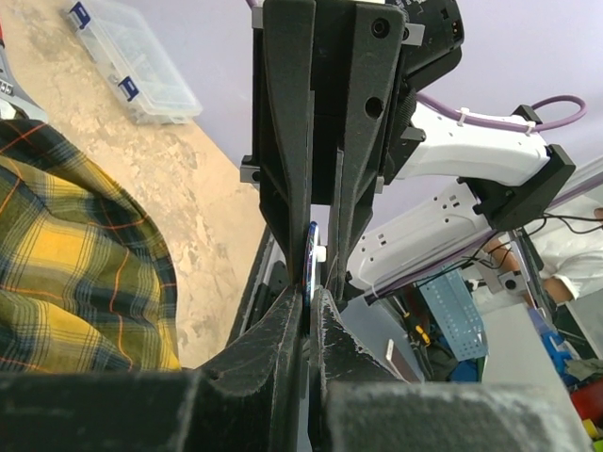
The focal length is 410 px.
[request] Fingertips to the brooch seen at (311,259): how far (centimetres)?
[reply] Measured at the fingertips, my distance to the brooch seen at (311,259) is 1.4 centimetres.
[request] To center the gripper on the plaid shirt seen at (28,254), go left or right?
[reply] For alignment with the plaid shirt seen at (28,254), the direction of travel is left.
[request] What is the distance between the camera and the plaid shirt seen at (28,254) (centimetres)?
[reply] The plaid shirt seen at (28,254) has a depth from the camera of 36.5 centimetres.
